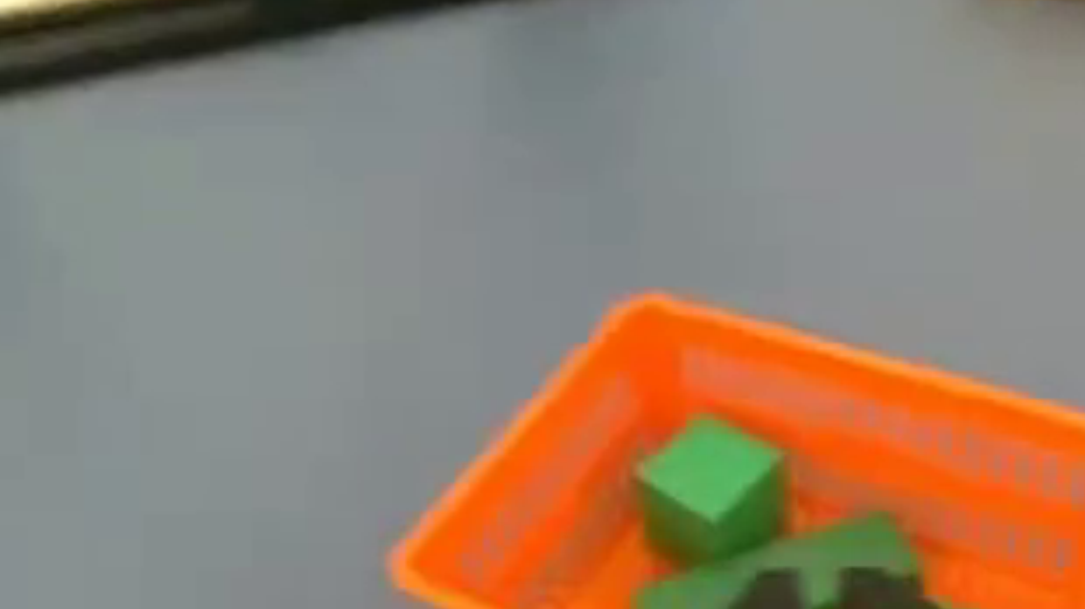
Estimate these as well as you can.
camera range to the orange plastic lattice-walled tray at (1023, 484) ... 28 cm
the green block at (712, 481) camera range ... 29 cm
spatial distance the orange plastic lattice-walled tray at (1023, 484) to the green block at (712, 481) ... 8 cm
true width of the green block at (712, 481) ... 4 cm
